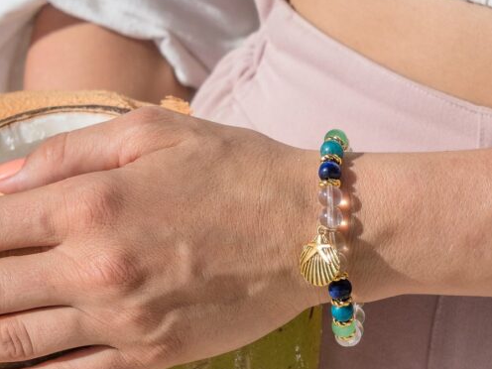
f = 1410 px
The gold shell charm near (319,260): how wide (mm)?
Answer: 13 mm
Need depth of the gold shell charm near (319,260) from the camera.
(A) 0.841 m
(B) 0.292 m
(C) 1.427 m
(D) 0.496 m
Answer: D
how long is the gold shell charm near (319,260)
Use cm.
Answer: 2.1 cm
